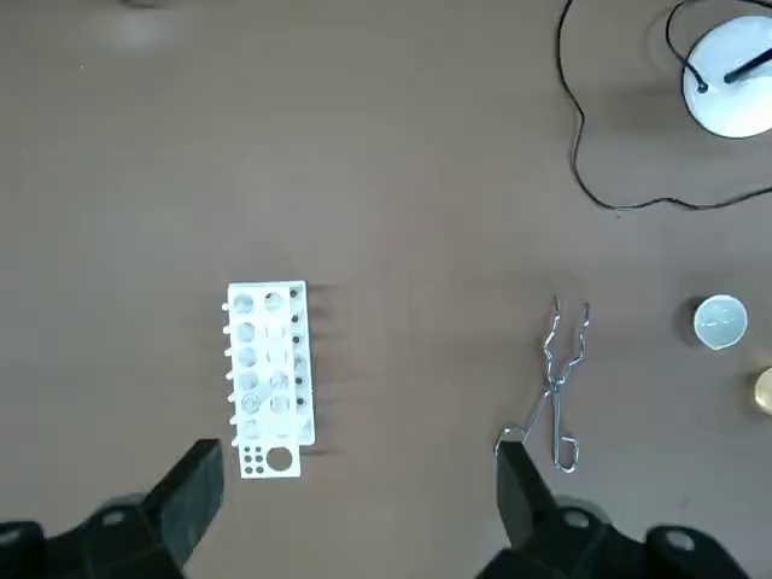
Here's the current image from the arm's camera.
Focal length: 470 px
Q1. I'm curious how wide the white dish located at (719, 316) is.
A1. About 6.7 cm.

